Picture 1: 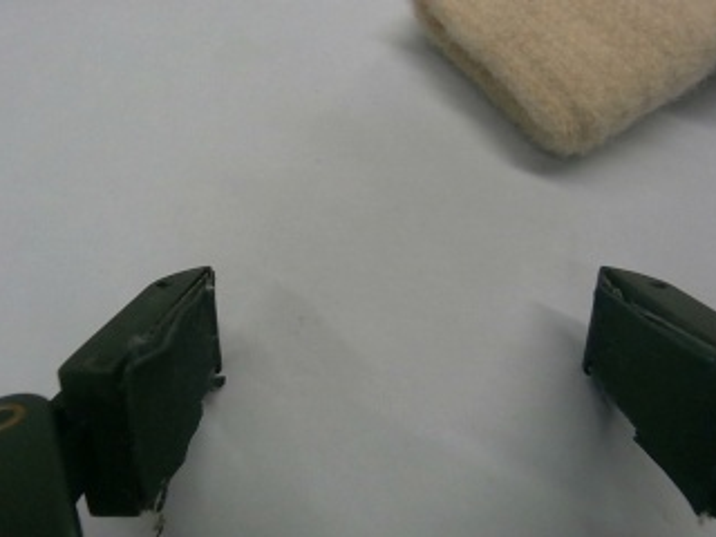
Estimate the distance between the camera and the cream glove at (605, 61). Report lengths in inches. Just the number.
4.6
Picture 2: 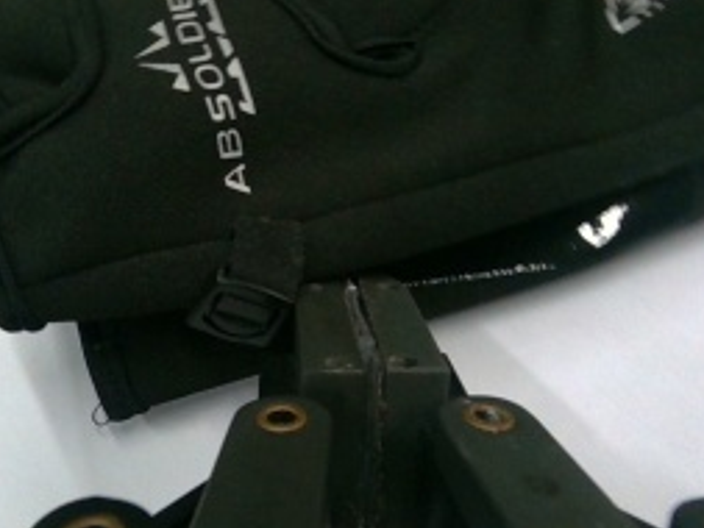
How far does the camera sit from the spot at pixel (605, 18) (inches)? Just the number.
5.1
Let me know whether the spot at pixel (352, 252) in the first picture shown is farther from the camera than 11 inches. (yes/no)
No.
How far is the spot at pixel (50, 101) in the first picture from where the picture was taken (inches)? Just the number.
5.6
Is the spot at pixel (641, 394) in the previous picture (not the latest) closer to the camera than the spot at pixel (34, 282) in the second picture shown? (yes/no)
Yes.
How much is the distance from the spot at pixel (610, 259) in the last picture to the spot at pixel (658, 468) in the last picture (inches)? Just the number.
1.5
